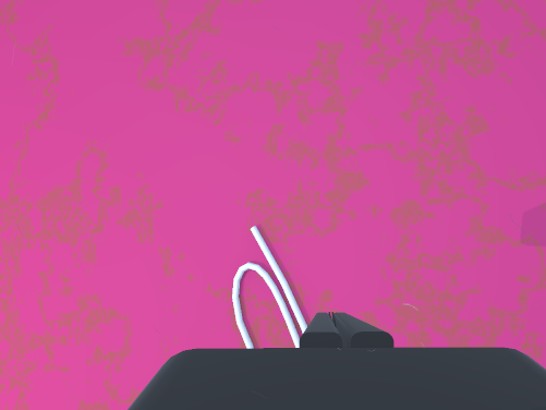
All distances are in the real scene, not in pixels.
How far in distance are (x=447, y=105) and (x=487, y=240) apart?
8.5 cm

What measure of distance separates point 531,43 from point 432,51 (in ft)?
0.18

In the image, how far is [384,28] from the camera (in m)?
0.24

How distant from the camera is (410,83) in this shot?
0.23 m

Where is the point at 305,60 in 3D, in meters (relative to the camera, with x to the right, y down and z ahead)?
(0.023, -0.101, 0.255)

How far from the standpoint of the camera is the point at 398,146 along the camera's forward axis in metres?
0.23

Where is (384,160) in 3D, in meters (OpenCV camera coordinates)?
(0.071, -0.028, 0.232)

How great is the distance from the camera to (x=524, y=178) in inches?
8.00

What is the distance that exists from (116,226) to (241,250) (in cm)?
10.8

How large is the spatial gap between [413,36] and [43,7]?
0.33 metres

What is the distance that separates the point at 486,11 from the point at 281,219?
18.4 cm

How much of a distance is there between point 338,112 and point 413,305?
0.13m

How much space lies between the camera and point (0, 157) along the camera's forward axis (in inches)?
13.84

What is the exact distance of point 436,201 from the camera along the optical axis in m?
0.22

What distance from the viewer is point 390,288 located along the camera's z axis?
22.6 centimetres

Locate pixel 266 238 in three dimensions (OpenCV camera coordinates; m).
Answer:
(-0.004, 0.022, 0.257)

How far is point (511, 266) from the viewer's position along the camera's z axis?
0.667 feet

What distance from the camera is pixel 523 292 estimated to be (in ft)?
0.66
